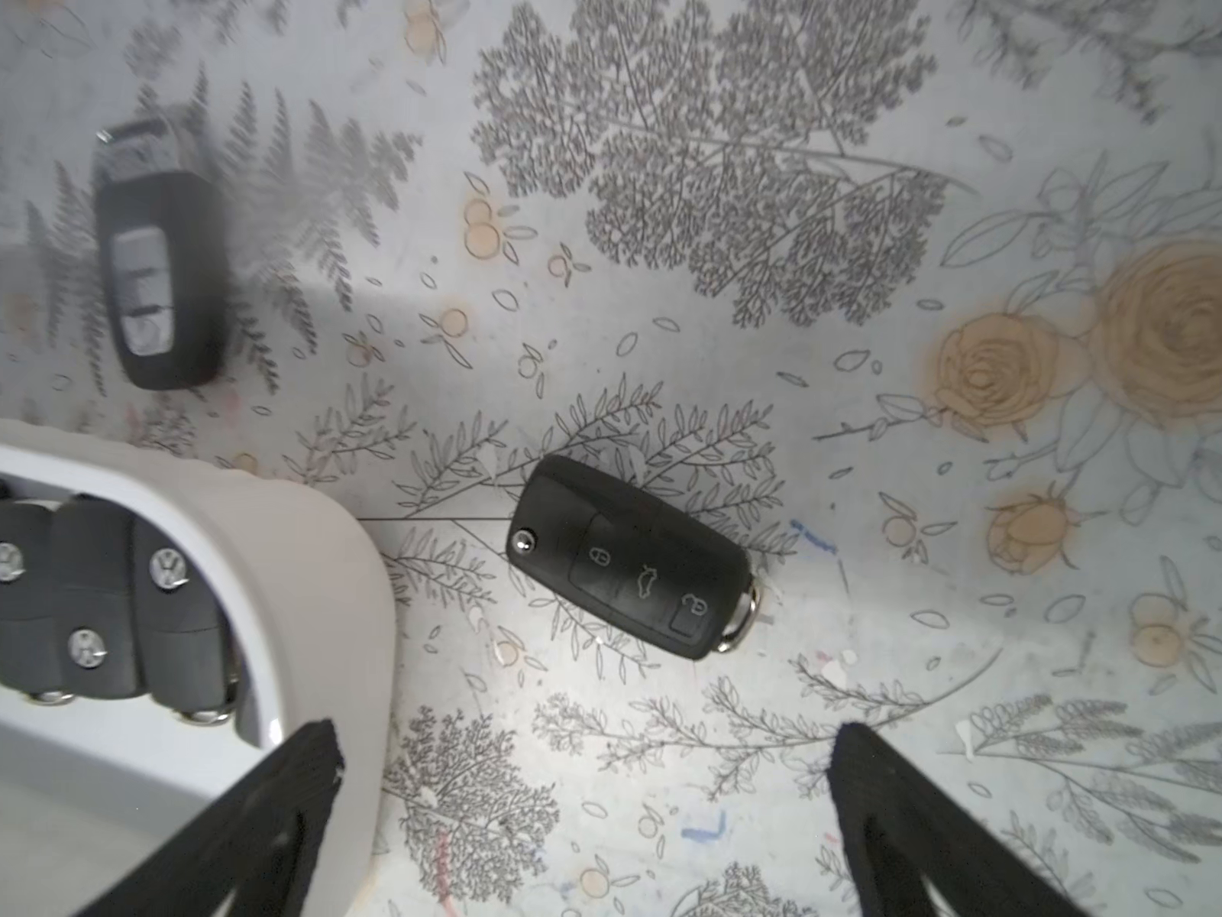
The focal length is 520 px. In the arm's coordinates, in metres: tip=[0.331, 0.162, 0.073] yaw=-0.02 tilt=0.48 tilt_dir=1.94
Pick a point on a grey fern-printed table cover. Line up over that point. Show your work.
Grey fern-printed table cover: pixel (887, 272)
Spot straight below the gripper: (623, 636)
Offset right in the image ≈ 0.069 m
Offset up in the image ≈ 0.095 m
Image right, in the arm's axes = (cos(yaw), sin(yaw)) = (cos(-0.02), sin(-0.02)) = (1.000, -0.020)
Image up, in the arm's axes = (-sin(yaw), cos(yaw)) = (0.020, 1.000)
Move = offset right × image right + offset up × image up = 0.069 × (1.000, -0.020) + 0.095 × (0.020, 1.000) = (0.071, 0.094) m
Target = tip + move = (0.331, 0.162) + (0.071, 0.094) = (0.402, 0.256) m
Length of the move = √(0.071² + 0.094²) = 0.118 m
Lined up to begin with (within 0.02 m)? 0.118 ≥ 0.02, so no
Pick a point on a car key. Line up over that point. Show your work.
Car key: pixel (658, 575)
Spot straight below the gripper: (623, 636)
Offset right in the image ≈ 0.012 m
Offset up in the image ≈ 0.021 m
Image right, in the arm's axes = (cos(yaw), sin(yaw)) = (cos(-0.02), sin(-0.02)) = (1.000, -0.020)
Image up, in the arm's axes = (-sin(yaw), cos(yaw)) = (0.020, 1.000)
Move = offset right × image right + offset up × image up = 0.012 × (1.000, -0.020) + 0.021 × (0.020, 1.000) = (0.012, 0.021) m
Target = tip + move = (0.331, 0.162) + (0.012, 0.021) = (0.343, 0.183) m
Length of the move = √(0.012² + 0.021²) = 0.024 m
Lined up to begin with (within 0.02 m)? 0.024 ≥ 0.02, so no
